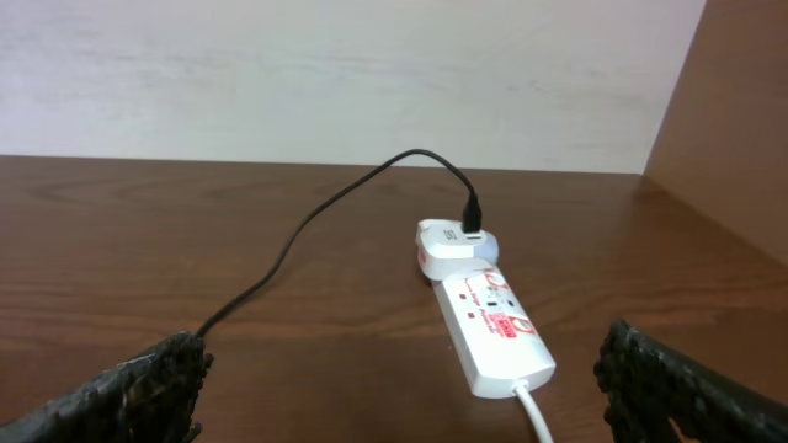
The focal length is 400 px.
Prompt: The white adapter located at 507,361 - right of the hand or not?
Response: Yes

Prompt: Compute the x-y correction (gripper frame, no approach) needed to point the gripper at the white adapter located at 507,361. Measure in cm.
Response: Right 8.3 cm, down 13.9 cm

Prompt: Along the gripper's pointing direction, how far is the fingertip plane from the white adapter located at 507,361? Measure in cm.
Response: About 14.5 cm

